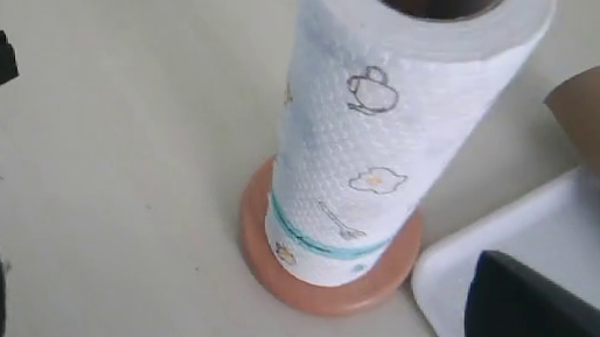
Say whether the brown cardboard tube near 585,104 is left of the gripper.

no

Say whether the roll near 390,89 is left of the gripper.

no

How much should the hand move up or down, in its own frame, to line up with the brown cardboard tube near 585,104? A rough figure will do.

Move the gripper 2in down.

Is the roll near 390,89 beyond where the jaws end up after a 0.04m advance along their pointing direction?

yes

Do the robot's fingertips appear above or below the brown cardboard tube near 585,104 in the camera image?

The robot's fingertips appear below the brown cardboard tube near 585,104 in the camera image.

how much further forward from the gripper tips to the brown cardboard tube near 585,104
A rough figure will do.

The brown cardboard tube near 585,104: 11in.

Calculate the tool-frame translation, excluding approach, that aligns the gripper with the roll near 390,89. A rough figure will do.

Shift 2in right and 1in up.

